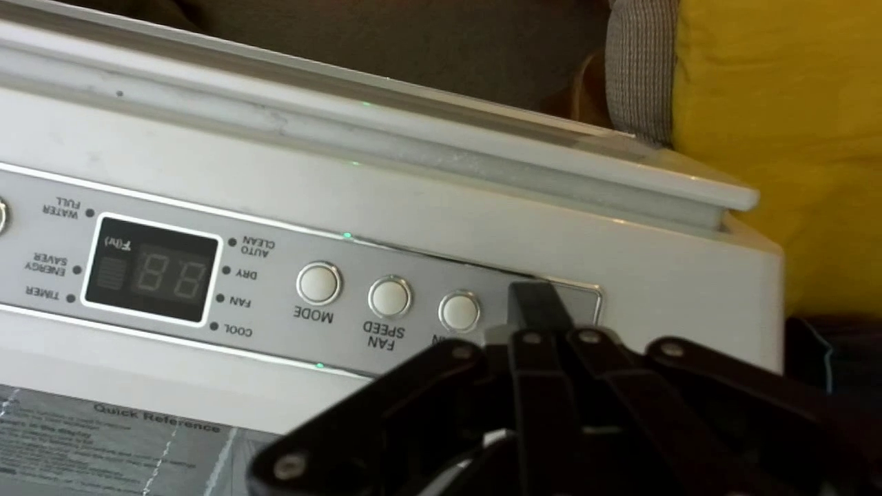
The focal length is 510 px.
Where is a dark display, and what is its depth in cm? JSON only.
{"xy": [151, 269], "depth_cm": 17.9}
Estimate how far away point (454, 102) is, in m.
0.30
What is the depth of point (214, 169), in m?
0.18
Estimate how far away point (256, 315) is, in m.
0.18
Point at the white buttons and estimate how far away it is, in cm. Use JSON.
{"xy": [388, 297], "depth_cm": 18.5}
